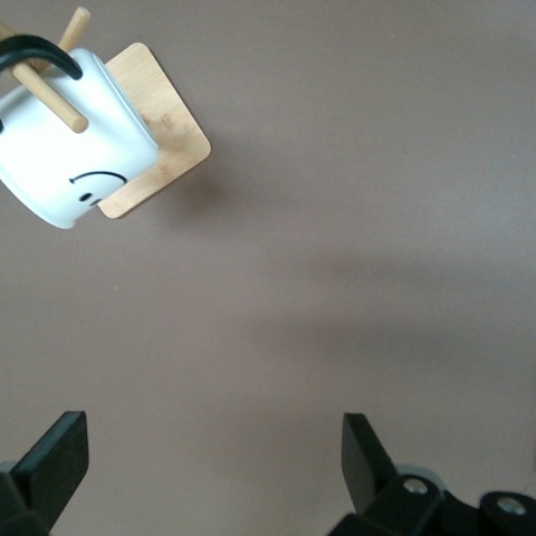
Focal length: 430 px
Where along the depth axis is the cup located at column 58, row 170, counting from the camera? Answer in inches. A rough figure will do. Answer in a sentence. Measured from the camera, the cup is 10 inches away.
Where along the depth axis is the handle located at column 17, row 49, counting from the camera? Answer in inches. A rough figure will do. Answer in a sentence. Measured from the camera, the handle located at column 17, row 49 is 9 inches away.
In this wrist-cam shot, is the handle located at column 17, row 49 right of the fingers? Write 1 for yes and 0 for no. 0
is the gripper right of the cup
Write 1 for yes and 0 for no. 1
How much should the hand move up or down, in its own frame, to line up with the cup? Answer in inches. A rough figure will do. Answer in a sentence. From the hand camera's perspective, the cup is offset from the gripper centerline by 5 inches up.
